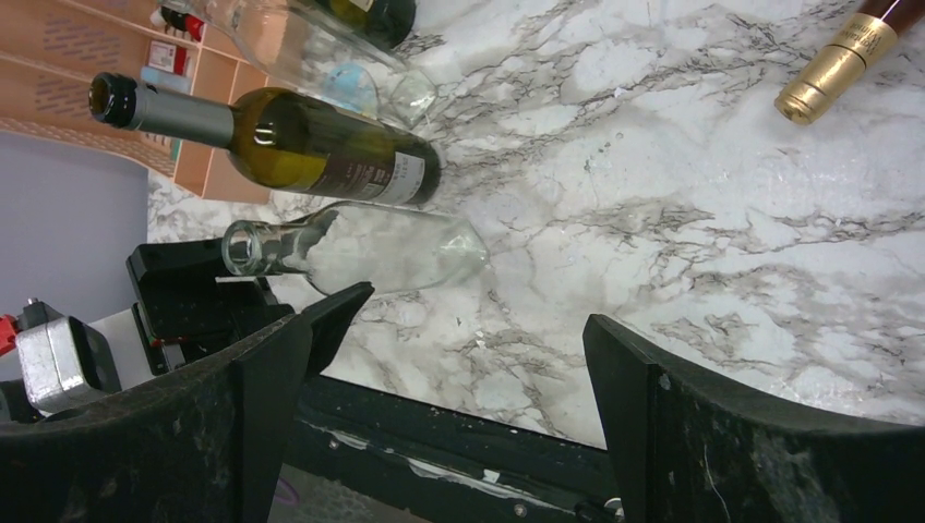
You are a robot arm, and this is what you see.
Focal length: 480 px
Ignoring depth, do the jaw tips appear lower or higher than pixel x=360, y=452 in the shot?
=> In the shot, the jaw tips appear higher than pixel x=360, y=452.
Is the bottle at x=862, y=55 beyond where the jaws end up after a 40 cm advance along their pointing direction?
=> No.
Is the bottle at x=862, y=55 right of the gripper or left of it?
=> Right, as far as I can tell.
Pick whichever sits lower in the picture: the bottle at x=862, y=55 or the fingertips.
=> In the picture, the fingertips appear lower than the bottle at x=862, y=55.
